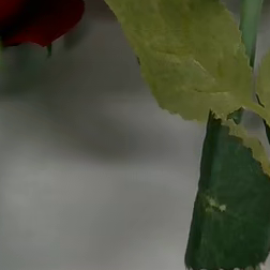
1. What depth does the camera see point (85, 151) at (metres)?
0.150
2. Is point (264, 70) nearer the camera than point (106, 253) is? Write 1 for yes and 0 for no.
1
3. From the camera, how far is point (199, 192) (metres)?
0.082
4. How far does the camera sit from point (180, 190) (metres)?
0.144
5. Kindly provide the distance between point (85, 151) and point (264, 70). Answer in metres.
0.068
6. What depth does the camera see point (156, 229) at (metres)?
0.144
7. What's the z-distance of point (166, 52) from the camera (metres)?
0.104
